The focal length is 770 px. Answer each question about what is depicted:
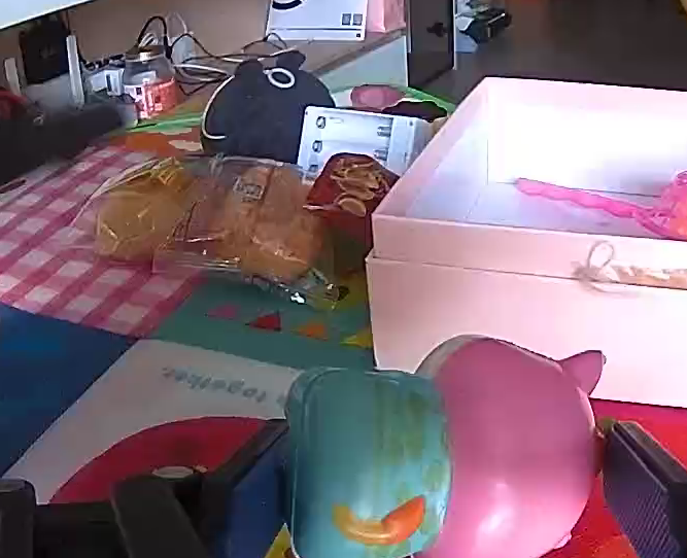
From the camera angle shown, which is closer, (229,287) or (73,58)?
(229,287)

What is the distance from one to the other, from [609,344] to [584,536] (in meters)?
0.073

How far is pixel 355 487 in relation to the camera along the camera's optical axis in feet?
0.361

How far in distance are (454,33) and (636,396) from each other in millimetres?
2624

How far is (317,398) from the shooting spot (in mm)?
120

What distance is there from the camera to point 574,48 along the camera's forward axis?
2829 millimetres

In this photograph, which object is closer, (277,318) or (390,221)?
(390,221)

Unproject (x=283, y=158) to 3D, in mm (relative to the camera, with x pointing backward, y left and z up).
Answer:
(-446, 36, 70)

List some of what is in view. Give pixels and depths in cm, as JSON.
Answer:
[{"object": "open pink box", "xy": [637, 302], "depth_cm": 24.5}, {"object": "black plush", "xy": [266, 102], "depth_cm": 44.7}, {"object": "small white packet", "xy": [364, 141], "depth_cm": 43.8}]

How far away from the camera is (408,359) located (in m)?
0.290

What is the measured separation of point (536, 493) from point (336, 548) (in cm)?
3.4

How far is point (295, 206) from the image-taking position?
0.367 meters

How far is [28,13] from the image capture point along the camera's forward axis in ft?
3.516

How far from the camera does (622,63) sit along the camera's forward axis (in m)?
2.626

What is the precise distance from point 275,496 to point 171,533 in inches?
1.41

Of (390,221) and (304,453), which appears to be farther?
(390,221)

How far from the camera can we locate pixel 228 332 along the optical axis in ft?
1.104

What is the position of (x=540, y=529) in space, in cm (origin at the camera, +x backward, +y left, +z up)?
(-12.0, -3.2, -4.2)
